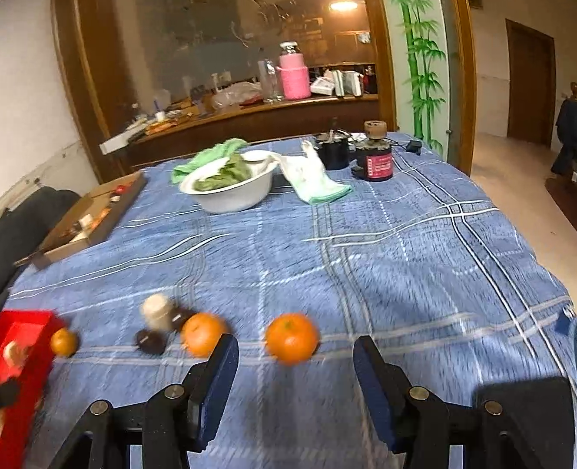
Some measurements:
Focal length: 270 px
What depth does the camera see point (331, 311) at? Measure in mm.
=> 207 millimeters
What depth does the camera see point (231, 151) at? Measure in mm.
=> 595 millimeters
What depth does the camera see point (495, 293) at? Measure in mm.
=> 176 millimeters
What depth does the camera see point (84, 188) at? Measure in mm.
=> 1311 millimeters
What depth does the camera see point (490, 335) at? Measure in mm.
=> 132 millimeters
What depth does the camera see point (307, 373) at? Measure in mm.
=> 166 millimeters
